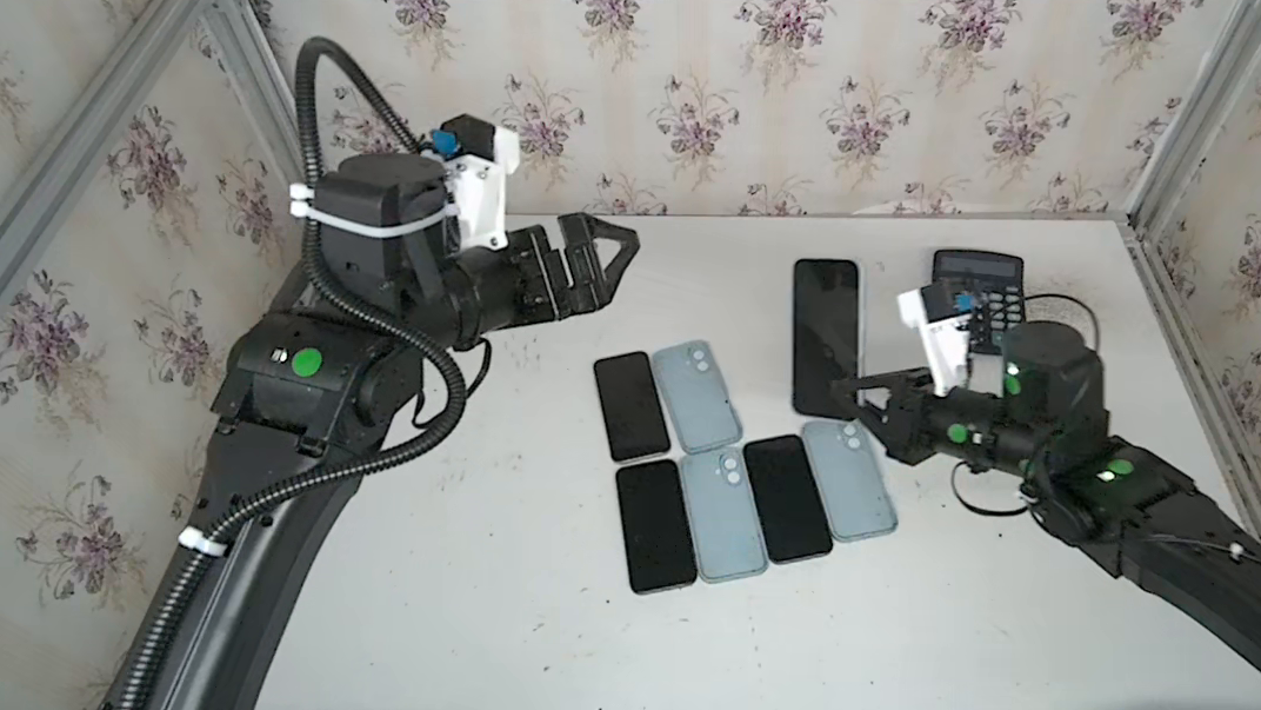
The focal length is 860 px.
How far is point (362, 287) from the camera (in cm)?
47.3
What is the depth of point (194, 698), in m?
0.381
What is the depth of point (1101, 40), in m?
1.100
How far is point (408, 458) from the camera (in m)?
0.430
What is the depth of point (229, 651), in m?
0.392
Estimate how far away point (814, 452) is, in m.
0.992
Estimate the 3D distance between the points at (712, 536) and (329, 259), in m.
0.569
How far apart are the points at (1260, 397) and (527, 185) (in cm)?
99.9
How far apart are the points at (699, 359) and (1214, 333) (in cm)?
69.3
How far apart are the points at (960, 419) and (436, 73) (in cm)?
81.6
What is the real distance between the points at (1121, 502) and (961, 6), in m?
0.703
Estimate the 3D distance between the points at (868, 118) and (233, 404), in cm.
93.8
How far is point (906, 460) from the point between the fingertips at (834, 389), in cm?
11.2
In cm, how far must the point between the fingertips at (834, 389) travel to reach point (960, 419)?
12.9
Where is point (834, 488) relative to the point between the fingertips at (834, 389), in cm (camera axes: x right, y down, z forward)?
2.4, 12.7, 17.5
